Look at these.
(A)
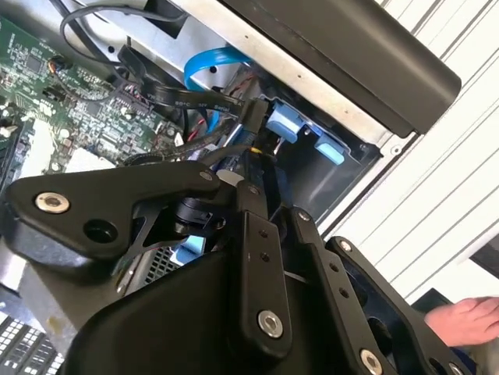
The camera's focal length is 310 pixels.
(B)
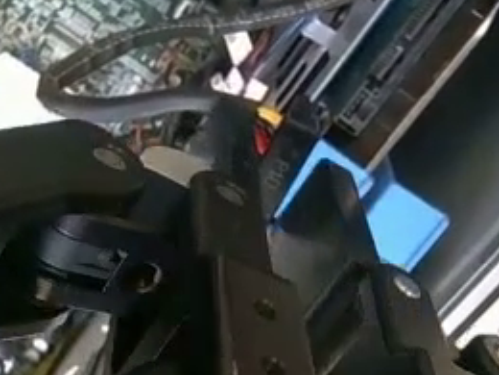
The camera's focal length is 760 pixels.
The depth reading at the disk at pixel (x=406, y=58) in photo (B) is 20.1 centimetres.
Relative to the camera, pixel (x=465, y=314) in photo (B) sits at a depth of 21.9 centimetres.
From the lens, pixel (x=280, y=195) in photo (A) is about 13.3 centimetres away.
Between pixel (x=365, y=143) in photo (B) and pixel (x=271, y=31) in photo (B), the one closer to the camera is pixel (x=365, y=143) in photo (B).
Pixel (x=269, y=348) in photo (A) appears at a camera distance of 6.1 centimetres.
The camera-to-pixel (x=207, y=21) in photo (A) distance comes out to 12.7 centimetres.
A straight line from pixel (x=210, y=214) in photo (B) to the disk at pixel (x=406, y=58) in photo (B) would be 10.8 centimetres long.
